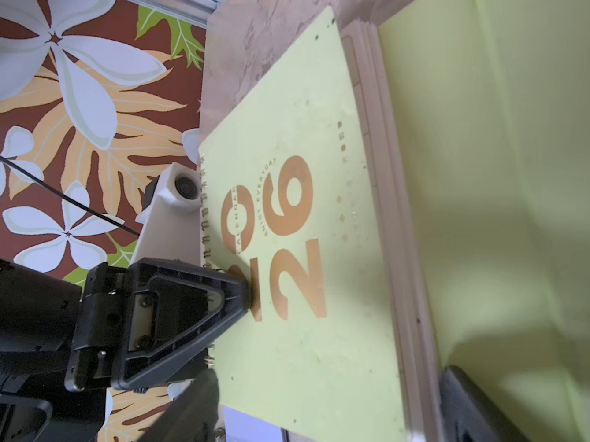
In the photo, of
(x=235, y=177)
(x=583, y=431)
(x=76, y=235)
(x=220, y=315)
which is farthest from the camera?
(x=76, y=235)

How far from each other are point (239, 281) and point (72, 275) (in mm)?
529

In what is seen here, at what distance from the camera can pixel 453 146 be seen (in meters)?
0.092

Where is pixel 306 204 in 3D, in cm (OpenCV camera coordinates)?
(0.6, -0.6, 12.5)

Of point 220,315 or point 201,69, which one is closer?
point 220,315

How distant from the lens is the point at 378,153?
0.336ft

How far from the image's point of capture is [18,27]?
44.9cm

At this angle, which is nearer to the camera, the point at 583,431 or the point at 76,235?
the point at 583,431

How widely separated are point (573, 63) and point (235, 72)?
0.339 meters

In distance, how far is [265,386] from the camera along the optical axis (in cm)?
14.8

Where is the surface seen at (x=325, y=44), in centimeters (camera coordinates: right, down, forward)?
(1.3, -6.6, 11.7)

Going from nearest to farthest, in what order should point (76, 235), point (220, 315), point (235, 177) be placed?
point (220, 315) → point (235, 177) → point (76, 235)

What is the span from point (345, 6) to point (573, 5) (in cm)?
12.7

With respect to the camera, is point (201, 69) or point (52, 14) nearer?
point (52, 14)

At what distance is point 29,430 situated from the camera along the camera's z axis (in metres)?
0.217

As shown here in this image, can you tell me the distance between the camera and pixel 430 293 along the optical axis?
96mm

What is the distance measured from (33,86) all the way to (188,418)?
570 mm

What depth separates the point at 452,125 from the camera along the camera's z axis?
0.303ft

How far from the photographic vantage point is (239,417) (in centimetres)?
30.0

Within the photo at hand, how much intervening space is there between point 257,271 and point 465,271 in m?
0.101

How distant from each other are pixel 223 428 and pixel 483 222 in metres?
0.377

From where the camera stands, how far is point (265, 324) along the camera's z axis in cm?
15.0

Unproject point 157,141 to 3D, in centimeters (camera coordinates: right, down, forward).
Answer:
(-24.1, -13.4, 55.9)
